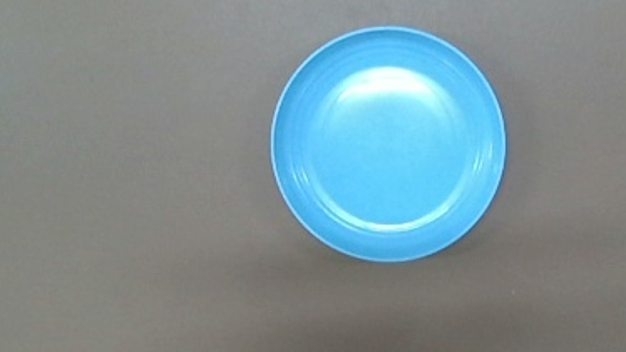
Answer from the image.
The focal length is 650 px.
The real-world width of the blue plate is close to 19.9 cm.
